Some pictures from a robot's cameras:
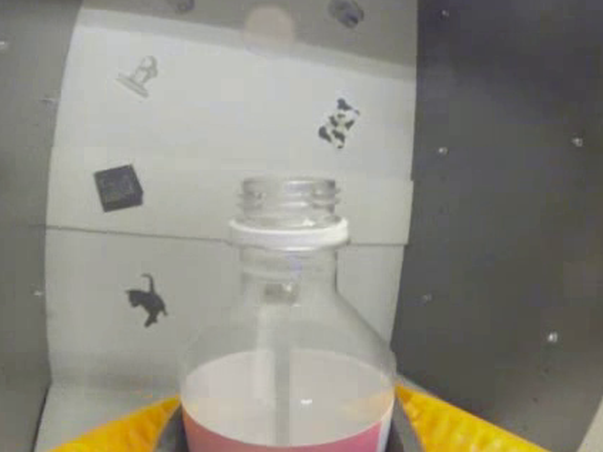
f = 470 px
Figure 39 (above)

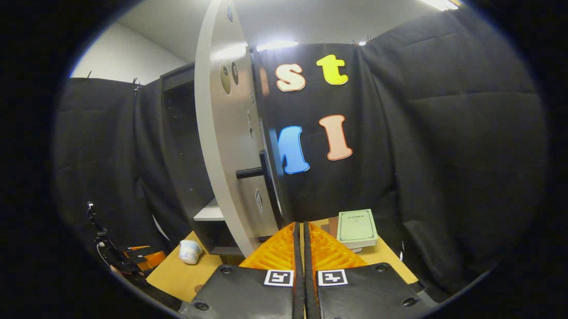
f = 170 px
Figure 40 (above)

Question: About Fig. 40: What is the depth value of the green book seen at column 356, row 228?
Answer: The distance between the lens and the green book seen at column 356, row 228 is 597 mm.

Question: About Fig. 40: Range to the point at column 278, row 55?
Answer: In camera coordinates, the point at column 278, row 55 has a depth of 963 mm.

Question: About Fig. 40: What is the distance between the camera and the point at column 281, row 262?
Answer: From where the picture was taken, the point at column 281, row 262 is about 69 mm away.

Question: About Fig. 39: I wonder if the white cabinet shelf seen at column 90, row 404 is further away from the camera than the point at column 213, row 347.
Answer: yes

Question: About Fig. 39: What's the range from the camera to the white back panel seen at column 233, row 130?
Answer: The distance between the camera and the white back panel seen at column 233, row 130 comes out to 403 mm.

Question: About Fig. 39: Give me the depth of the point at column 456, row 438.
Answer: From where the picture was taken, the point at column 456, row 438 is about 111 mm away.

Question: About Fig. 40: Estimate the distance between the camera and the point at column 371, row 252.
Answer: The point at column 371, row 252 appears at a camera distance of 541 mm.

